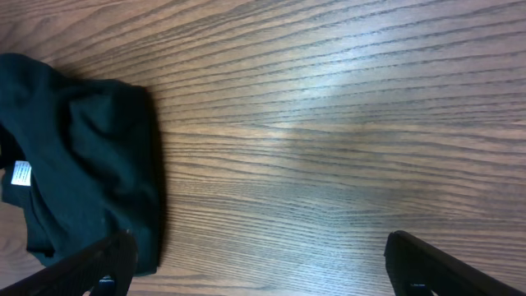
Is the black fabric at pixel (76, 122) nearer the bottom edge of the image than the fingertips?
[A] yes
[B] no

B

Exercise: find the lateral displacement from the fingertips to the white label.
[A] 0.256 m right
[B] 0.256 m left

B

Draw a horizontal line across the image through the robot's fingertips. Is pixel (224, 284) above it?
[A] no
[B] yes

A

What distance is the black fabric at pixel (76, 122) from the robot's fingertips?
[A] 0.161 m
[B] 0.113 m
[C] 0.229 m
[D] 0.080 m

C

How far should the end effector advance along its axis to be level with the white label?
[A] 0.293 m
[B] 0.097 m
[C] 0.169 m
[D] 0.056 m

C

